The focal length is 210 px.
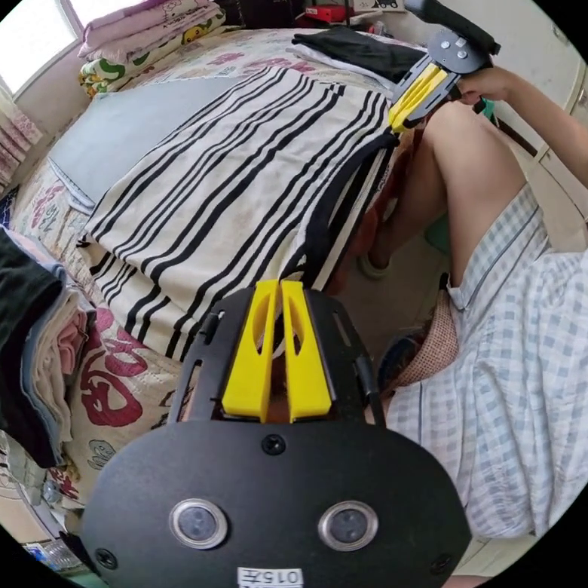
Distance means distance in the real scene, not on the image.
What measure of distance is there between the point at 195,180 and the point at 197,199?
41 mm

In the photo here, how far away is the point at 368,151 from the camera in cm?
24.4

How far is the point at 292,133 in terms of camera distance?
27.2 centimetres

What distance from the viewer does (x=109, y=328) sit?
0.229 meters

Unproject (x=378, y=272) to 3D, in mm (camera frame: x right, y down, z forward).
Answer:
(295, -71, 708)

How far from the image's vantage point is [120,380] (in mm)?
210

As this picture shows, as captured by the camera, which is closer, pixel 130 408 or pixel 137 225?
pixel 130 408

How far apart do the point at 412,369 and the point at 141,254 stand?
468 mm

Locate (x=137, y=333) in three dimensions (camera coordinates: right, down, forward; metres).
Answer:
(-0.193, 0.053, 0.217)

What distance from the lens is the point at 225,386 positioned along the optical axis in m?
0.068

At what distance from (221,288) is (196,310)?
39 millimetres

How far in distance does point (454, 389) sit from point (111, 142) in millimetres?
913

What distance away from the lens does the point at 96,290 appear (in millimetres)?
256

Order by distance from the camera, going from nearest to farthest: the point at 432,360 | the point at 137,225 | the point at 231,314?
the point at 231,314 → the point at 137,225 → the point at 432,360

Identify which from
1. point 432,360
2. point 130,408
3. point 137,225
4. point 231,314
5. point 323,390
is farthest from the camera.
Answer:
point 432,360

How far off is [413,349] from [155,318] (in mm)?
449

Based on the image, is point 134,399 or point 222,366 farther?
point 134,399

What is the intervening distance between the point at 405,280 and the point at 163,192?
2.585 feet

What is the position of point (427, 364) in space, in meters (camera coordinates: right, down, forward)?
(0.240, 0.128, 0.329)

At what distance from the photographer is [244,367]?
0.241 feet

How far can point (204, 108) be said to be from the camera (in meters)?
0.319

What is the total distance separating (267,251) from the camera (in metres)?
0.227

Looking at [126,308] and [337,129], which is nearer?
[126,308]
